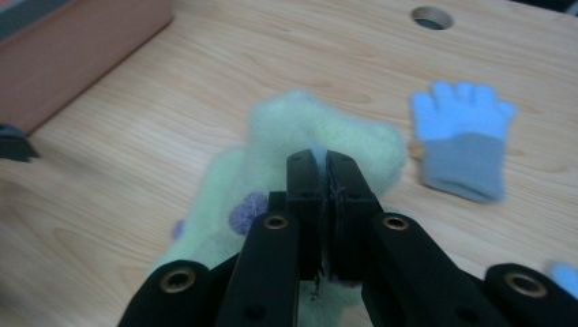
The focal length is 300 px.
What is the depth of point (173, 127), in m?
0.256
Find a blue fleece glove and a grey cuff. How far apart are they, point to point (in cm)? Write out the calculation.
Blue fleece glove: pixel (462, 117), depth ≈ 25.4 cm
Grey cuff: pixel (462, 160), depth ≈ 22.4 cm
Difference across the image ≈ 4.1 cm
Depth difference = 25.4 - 22.4 = 3.0 cm
Straight-line distance = √(difference across the image² + depth difference²) = √(4.1² + 3.0²) = 5.1 cm
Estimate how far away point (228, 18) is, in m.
0.344
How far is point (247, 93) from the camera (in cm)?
28.0
